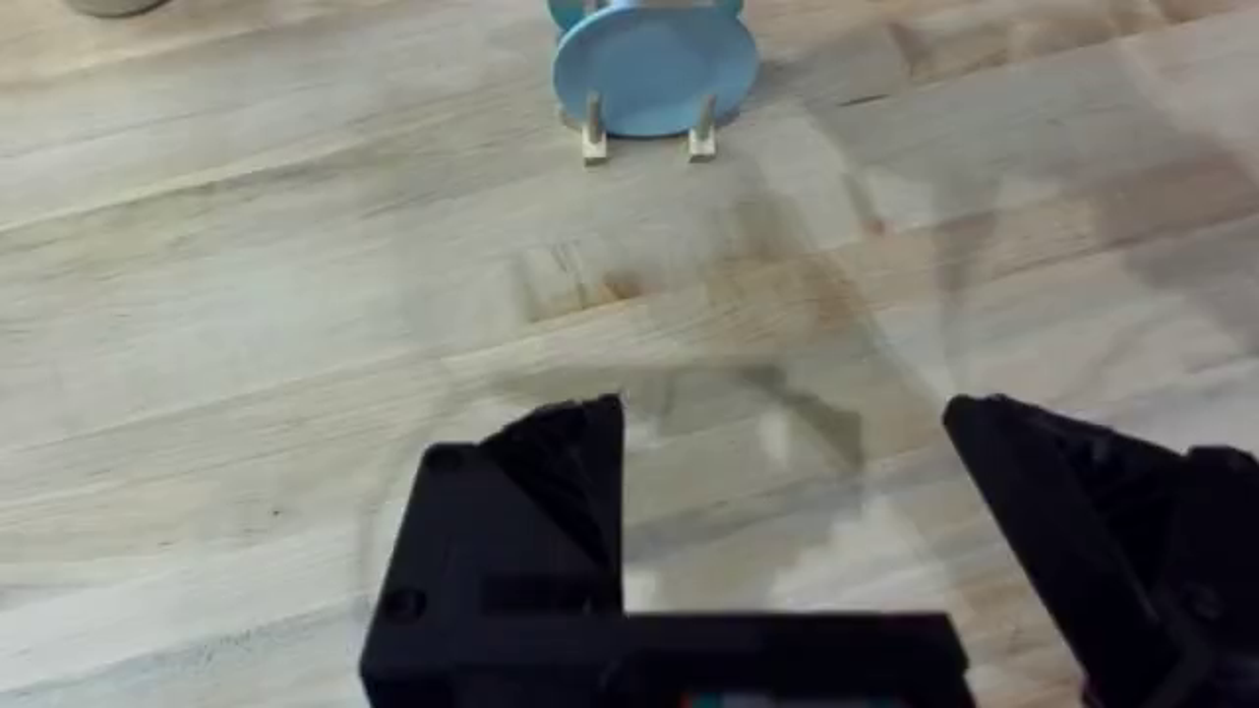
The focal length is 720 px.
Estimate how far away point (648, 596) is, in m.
0.440
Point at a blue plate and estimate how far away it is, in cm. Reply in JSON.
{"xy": [658, 58], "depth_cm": 39.0}
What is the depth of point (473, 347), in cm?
45.0
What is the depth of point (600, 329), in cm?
45.3
